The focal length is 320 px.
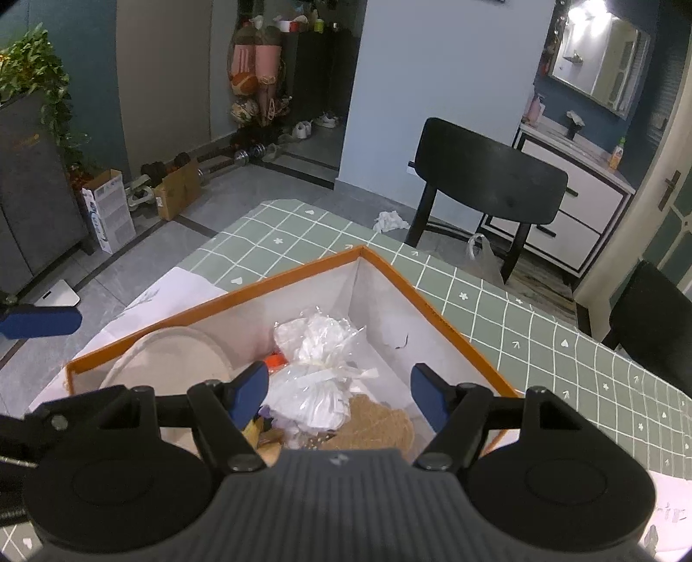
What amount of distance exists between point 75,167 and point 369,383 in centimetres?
175.7

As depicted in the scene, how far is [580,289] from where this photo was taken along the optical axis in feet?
5.33

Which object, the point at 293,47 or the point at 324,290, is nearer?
the point at 324,290

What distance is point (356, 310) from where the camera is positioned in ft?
1.18

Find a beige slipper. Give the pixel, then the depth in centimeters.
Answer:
[168, 363], 21.8 centimeters

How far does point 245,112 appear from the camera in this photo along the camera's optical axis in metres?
2.20

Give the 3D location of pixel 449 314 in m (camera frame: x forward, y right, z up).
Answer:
(0.429, 0.143, -0.045)

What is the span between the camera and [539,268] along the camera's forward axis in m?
1.80

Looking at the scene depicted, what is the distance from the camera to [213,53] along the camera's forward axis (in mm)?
1803

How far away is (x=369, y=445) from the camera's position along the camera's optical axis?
0.25 m

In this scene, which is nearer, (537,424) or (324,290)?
(537,424)

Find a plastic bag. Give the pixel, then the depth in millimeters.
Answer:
(480, 255), 650 millimeters

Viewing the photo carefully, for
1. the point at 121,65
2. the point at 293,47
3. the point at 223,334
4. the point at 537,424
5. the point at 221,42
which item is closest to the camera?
the point at 537,424

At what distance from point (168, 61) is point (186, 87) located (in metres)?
0.28

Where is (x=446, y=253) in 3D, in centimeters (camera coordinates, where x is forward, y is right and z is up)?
(166.3, 53.1, 14.7)

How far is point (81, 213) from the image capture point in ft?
4.12

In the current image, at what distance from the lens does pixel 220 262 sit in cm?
43.2

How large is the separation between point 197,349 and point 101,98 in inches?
76.45

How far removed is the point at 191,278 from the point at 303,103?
8.943 ft

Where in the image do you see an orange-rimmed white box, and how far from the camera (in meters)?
(389, 270), 0.304 meters
